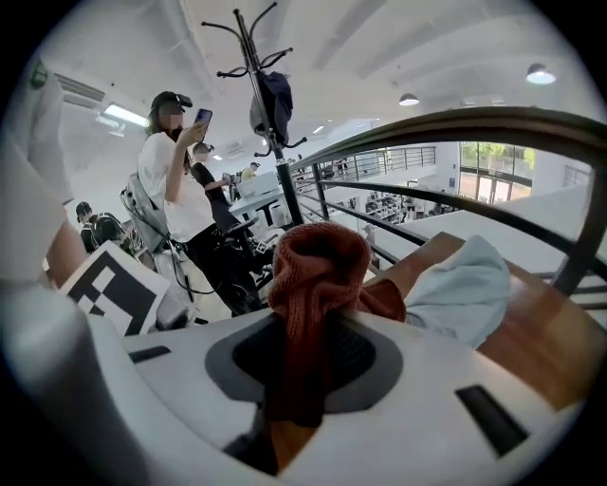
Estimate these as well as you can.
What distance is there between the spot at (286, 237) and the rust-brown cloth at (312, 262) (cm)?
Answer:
2.4 centimeters.
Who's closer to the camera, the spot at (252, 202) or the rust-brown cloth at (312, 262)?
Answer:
The rust-brown cloth at (312, 262).
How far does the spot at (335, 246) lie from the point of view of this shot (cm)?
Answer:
9.9 centimeters.
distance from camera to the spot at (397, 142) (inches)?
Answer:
14.9 inches.
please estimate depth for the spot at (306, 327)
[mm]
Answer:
82 millimeters.
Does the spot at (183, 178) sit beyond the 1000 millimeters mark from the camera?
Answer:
Nope.
